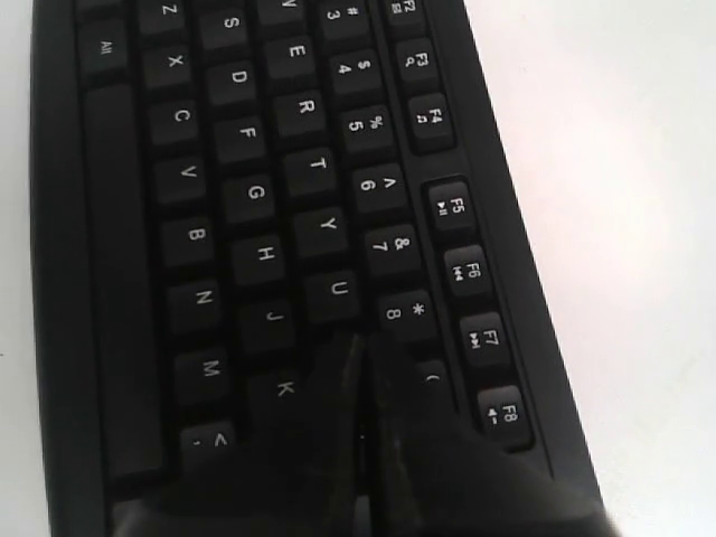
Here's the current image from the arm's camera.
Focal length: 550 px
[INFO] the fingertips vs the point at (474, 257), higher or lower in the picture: lower
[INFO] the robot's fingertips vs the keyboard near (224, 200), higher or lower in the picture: lower
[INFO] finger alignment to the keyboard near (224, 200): left: 4 centimetres, up: 3 centimetres
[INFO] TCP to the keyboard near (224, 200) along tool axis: 5 centimetres
